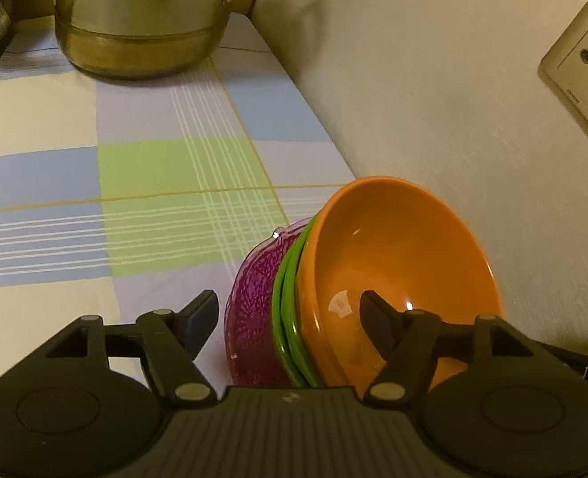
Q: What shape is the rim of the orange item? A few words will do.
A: Round, like a circle
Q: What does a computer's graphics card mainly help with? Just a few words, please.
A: Drawing images on the screen
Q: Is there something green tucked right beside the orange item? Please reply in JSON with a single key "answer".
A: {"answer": "yes"}
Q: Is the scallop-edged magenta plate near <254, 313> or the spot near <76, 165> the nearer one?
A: the scallop-edged magenta plate
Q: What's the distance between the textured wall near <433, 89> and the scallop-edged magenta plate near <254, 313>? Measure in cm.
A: ~28.2 centimeters
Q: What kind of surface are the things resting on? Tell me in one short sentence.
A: They are on a flat surface with a pastel checked pattern.
